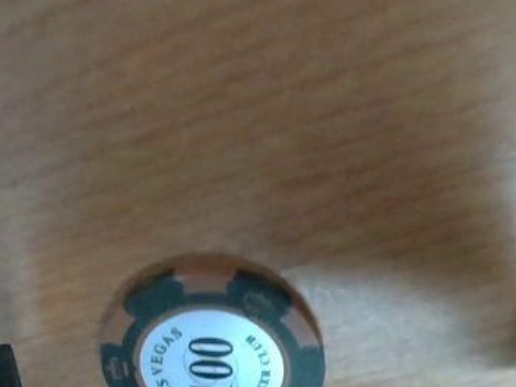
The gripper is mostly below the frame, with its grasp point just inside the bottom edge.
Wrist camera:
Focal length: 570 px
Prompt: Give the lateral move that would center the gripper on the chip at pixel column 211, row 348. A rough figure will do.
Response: left 1 cm

